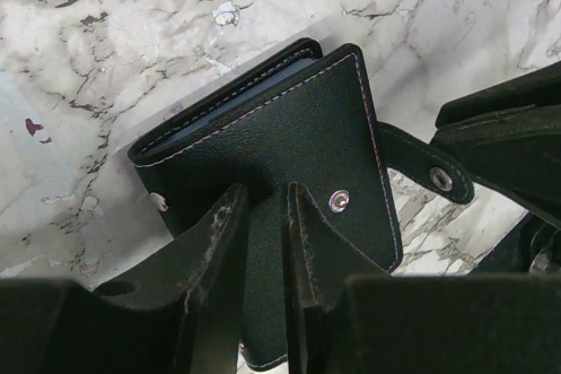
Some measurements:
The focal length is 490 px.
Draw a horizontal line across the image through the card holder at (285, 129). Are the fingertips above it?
nope
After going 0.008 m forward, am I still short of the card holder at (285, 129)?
yep
